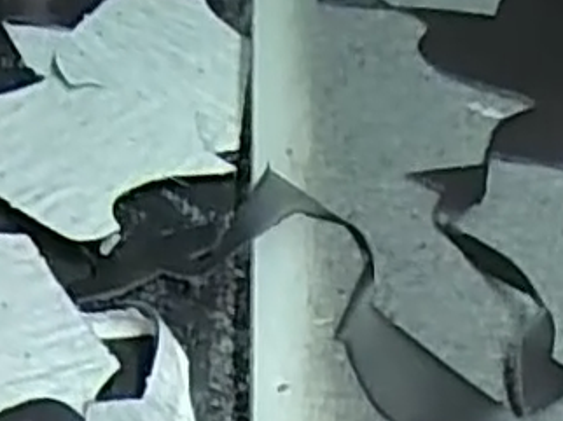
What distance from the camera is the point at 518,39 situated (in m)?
0.623

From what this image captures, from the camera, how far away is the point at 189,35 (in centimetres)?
60.1

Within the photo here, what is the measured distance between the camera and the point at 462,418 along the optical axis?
0.453m

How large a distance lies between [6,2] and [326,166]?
8.03 inches

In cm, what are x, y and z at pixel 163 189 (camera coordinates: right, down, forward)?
(-5.9, -1.0, 54.2)

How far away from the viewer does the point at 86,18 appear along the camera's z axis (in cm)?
58.4

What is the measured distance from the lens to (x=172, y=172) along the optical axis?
0.545 meters

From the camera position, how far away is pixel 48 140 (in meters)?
0.541

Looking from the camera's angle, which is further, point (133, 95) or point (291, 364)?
point (133, 95)

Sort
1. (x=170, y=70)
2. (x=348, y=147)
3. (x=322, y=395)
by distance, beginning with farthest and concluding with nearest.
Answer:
(x=170, y=70) → (x=348, y=147) → (x=322, y=395)

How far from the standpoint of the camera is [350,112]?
0.544 metres

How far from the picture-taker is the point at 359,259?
1.615 ft

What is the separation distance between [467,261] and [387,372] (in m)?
0.069

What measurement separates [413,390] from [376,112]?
151 millimetres

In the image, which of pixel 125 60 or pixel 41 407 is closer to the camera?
pixel 41 407

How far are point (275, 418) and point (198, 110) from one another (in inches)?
7.53

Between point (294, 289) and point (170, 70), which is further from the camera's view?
point (170, 70)

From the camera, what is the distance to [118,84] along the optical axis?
0.573 meters

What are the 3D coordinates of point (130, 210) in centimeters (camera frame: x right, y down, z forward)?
(-7.4, 0.0, 53.7)

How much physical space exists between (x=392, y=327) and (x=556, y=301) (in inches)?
2.98

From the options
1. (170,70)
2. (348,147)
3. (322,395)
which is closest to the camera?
(322,395)

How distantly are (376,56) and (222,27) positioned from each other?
0.093 m

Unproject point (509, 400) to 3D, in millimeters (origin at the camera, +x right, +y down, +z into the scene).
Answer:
(95, 79, 456)
